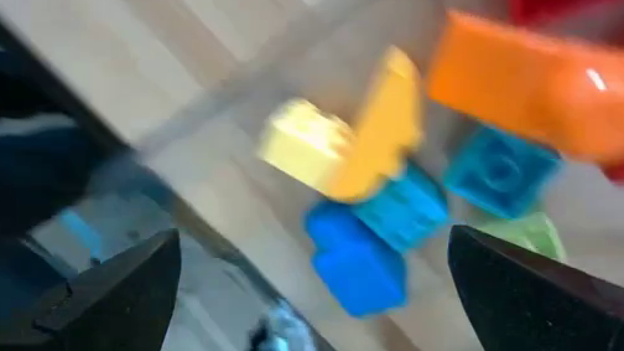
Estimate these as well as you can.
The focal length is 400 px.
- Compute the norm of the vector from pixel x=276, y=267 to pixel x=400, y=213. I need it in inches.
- Approximately 4.1 inches.
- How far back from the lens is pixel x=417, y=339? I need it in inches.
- Approximately 10.0 inches.
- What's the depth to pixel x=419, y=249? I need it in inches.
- Approximately 8.8 inches.
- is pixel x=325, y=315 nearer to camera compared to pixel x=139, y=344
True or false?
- False.
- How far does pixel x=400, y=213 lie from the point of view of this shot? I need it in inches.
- Approximately 7.3 inches.
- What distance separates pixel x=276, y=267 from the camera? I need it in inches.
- Approximately 10.1 inches.
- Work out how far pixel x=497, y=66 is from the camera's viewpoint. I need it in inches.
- Approximately 5.6 inches.
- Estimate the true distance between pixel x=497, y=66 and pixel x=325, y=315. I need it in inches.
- Approximately 7.3 inches.
